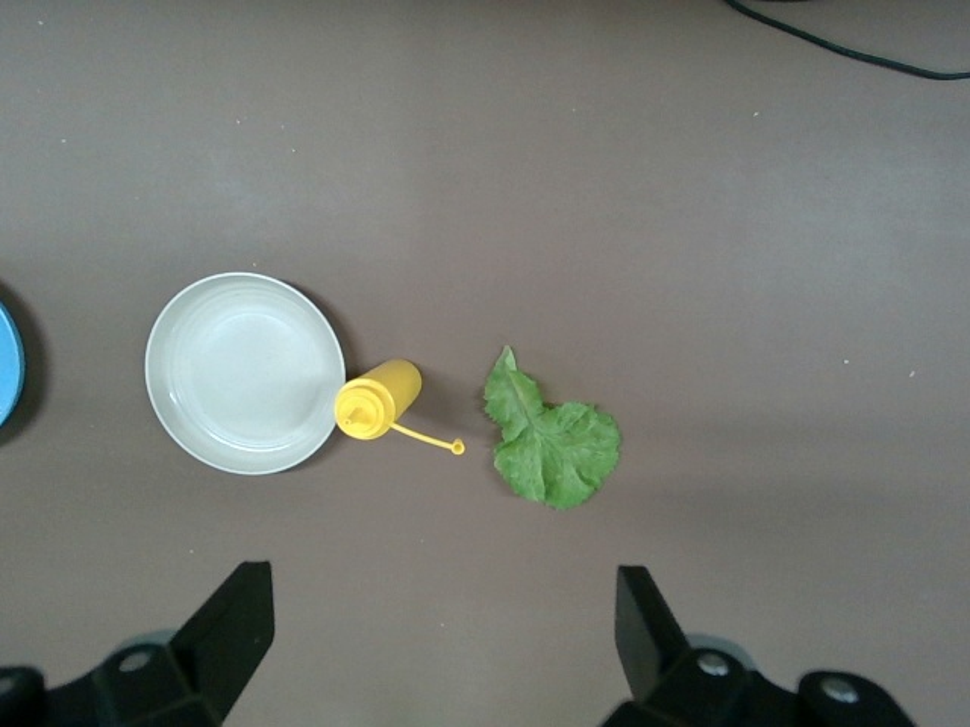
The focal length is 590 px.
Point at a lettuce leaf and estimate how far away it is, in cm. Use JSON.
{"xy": [552, 438], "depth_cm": 57.0}
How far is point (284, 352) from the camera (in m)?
0.580
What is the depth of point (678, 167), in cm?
54.3
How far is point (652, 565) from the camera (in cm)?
60.2
